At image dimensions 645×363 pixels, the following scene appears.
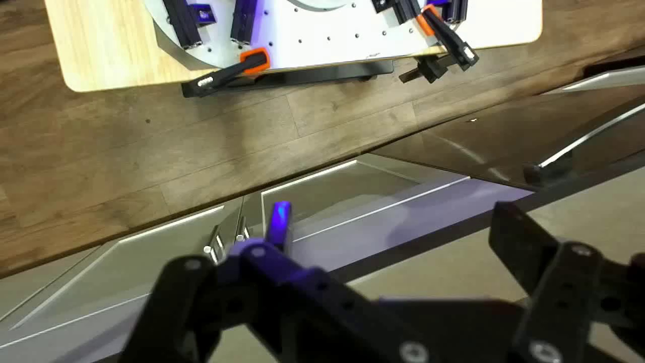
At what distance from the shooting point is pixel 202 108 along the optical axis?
1279mm

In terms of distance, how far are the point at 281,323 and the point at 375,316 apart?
0.102 ft

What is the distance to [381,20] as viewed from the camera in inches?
16.74

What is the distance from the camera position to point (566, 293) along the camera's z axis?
0.09m

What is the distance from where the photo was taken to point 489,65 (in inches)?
57.49

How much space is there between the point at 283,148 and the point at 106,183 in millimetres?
611

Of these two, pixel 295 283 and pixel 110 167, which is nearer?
pixel 295 283

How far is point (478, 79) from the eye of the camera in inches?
57.51

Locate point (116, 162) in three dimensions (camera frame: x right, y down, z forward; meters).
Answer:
(-0.705, -0.069, 1.248)

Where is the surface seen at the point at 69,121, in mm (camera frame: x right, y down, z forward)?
(-831, -199, 1201)

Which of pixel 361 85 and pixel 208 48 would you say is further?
pixel 361 85

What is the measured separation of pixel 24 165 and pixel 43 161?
5.8 cm

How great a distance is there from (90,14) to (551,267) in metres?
0.44

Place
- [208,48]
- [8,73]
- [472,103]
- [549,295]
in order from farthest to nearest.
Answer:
[472,103]
[8,73]
[208,48]
[549,295]

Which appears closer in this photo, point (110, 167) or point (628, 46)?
point (110, 167)

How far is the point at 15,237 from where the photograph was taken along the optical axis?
1226mm

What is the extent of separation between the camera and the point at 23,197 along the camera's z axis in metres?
1.21

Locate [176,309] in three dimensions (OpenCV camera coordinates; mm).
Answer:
(-37, 31, 91)

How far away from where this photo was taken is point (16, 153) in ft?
3.89

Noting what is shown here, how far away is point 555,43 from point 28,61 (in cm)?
189.8

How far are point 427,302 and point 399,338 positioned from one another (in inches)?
1.08

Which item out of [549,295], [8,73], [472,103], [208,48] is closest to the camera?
[549,295]

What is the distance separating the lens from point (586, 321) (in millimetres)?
81
